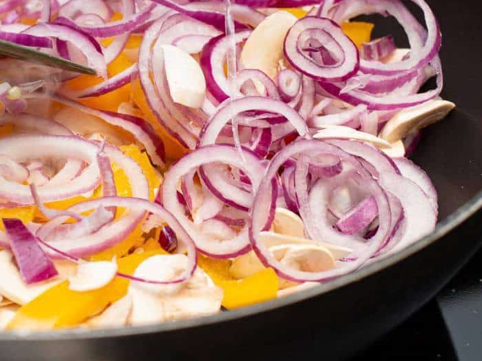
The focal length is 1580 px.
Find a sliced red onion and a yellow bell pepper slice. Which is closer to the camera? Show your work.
Sliced red onion: at (315, 217), depth ≈ 44.2 cm
Yellow bell pepper slice: at (65, 306), depth ≈ 39.4 cm
Compare the depths: 39.4 < 44.2
Closer to the camera: yellow bell pepper slice
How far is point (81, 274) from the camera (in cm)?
40.6
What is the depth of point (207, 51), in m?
0.47
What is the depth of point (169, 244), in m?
0.44
